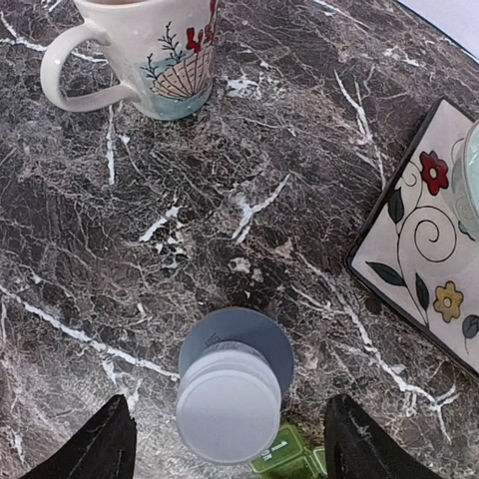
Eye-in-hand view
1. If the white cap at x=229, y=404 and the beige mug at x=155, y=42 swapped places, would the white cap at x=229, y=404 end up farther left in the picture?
yes
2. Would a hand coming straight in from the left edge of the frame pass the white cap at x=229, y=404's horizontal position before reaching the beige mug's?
no
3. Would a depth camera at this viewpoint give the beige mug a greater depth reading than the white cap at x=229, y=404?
yes
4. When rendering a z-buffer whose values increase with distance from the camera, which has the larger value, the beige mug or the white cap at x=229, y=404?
the beige mug
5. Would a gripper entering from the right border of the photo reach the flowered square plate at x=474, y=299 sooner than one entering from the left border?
yes
